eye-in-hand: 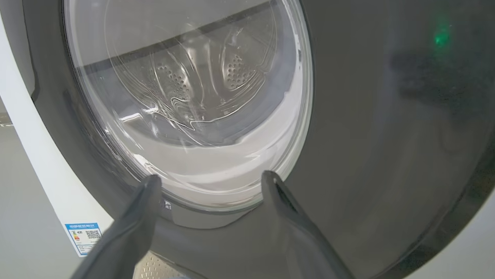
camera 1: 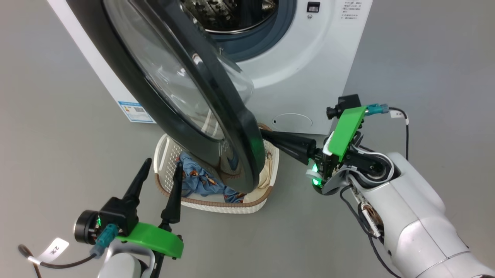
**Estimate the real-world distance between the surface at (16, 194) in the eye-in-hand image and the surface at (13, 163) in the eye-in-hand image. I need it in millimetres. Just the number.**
191

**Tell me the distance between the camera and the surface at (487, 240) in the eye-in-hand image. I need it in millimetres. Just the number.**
699

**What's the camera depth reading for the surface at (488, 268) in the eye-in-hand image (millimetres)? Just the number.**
622

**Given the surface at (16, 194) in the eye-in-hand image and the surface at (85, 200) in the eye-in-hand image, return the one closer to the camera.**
surface at (85, 200) in the eye-in-hand image

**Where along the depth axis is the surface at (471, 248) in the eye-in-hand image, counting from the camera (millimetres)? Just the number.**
674

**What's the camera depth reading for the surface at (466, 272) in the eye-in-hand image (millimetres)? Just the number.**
612

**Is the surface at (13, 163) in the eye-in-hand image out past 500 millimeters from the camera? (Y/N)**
Y

